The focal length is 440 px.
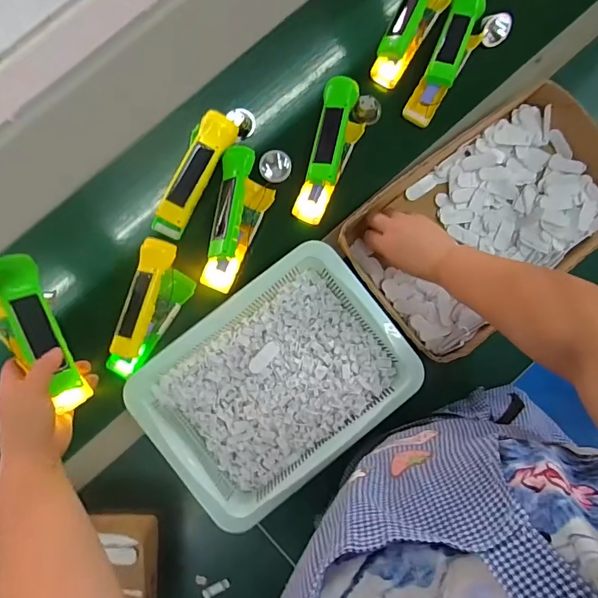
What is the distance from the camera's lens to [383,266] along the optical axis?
0.641m

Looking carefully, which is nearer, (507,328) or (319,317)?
(507,328)

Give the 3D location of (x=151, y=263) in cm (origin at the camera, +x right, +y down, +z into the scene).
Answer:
(-20.6, -5.0, 64.3)

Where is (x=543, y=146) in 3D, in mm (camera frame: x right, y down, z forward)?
(376, -235, 657)

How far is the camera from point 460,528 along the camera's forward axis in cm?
27.4

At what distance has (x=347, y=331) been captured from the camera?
2.008 feet

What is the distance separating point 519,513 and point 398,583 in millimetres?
89

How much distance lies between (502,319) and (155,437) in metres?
0.426

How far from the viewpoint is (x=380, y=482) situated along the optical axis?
36.7 cm

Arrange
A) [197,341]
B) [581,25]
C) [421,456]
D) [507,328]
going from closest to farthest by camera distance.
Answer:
[421,456] < [507,328] < [197,341] < [581,25]

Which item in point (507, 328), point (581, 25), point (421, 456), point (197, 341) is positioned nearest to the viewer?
point (421, 456)

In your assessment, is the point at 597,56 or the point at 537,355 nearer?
the point at 537,355

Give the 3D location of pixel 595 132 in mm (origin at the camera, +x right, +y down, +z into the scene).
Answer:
(423, -238, 603)

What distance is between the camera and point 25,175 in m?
0.147

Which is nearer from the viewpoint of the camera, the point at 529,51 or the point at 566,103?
the point at 566,103

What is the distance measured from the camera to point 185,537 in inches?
27.13

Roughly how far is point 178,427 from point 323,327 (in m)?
0.230

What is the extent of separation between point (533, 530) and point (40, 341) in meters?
0.510

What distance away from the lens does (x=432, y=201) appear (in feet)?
2.143

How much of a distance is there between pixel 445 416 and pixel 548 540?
306mm

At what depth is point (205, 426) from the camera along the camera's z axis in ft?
2.001

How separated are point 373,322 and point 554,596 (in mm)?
380

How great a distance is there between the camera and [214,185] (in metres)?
0.669
